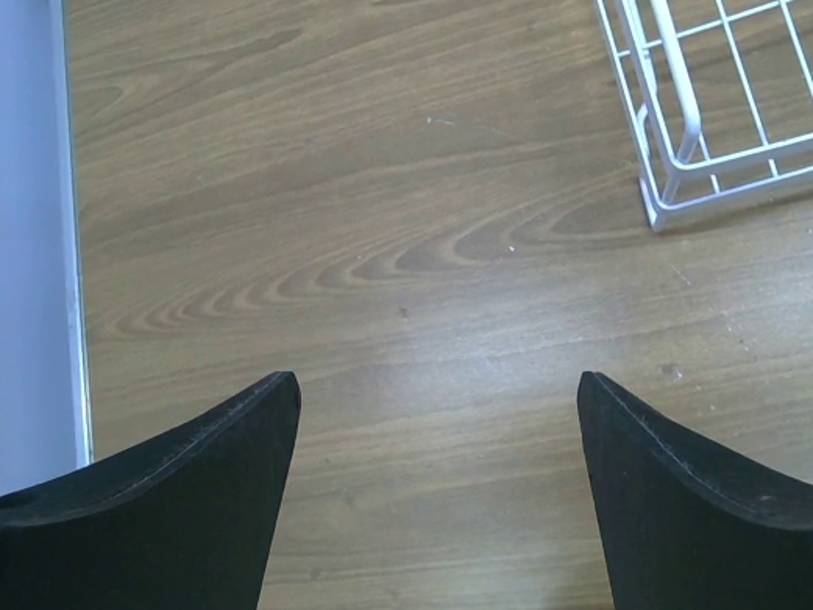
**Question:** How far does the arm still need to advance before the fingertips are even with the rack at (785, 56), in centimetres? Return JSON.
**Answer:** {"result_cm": 23.4}

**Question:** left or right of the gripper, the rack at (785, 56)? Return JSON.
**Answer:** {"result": "right"}

